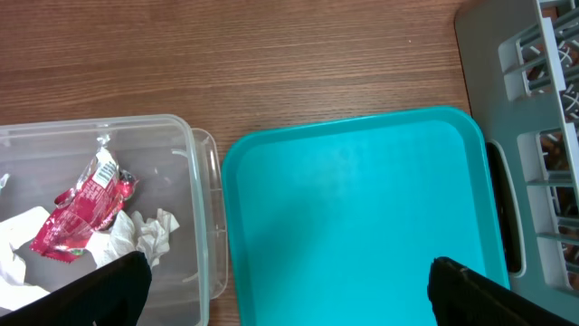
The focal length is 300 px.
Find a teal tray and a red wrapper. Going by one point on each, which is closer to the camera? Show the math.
Teal tray: at (358, 193), depth: about 34.3 cm
Red wrapper: at (89, 205), depth: about 29.7 cm
Comparison: 29.7 < 34.3
Answer: red wrapper
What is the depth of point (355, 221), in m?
0.341
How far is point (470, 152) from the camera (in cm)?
34.6
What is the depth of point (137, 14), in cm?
34.8
